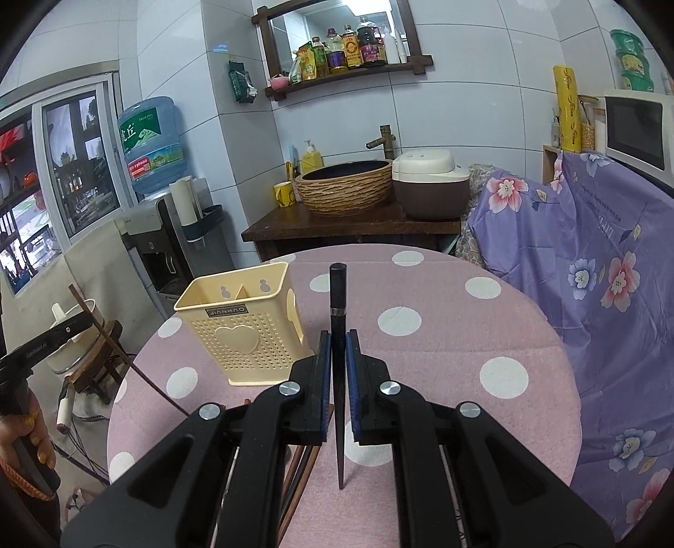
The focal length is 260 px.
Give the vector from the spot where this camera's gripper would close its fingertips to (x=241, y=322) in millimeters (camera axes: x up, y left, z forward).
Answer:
(-19, 107, 139)

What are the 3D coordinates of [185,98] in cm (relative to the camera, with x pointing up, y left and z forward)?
(70.8, 62.2, 74.4)

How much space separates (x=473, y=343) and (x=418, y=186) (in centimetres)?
45.9

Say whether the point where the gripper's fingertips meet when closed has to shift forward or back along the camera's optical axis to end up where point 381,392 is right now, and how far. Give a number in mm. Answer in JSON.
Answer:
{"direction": "back", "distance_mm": 53}

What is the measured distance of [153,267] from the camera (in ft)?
3.10

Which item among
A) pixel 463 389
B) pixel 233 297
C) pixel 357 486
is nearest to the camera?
pixel 357 486

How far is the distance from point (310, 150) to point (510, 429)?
120.9 centimetres

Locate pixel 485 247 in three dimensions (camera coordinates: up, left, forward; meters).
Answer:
(0.070, -0.414, 0.641)

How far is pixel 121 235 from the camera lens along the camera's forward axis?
0.83 meters

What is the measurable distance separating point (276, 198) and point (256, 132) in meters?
0.33

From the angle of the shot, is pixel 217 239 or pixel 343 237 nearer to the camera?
pixel 343 237

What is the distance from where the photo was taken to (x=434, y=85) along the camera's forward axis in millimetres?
822

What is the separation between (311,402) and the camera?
7.6 centimetres

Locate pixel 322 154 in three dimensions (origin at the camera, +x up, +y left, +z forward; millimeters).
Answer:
(559, 75, 1147)

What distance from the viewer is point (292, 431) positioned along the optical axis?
64mm

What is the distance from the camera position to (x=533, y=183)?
57.8cm

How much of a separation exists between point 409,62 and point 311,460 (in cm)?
120.4

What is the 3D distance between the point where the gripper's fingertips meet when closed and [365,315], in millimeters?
304

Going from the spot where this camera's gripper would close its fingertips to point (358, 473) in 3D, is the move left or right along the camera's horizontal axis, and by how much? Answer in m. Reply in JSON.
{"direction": "right", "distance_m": 0.020}

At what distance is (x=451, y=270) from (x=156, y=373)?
0.61 meters

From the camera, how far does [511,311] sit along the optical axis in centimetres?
35.4

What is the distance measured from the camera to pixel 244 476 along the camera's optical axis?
4.3 centimetres

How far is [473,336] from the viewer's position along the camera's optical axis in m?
0.34

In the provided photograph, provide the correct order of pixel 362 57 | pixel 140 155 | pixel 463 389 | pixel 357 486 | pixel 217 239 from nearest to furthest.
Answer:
pixel 357 486, pixel 463 389, pixel 140 155, pixel 362 57, pixel 217 239

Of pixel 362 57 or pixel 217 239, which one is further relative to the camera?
pixel 217 239

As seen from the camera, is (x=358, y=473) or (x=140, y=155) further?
(x=140, y=155)

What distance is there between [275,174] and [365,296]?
920mm
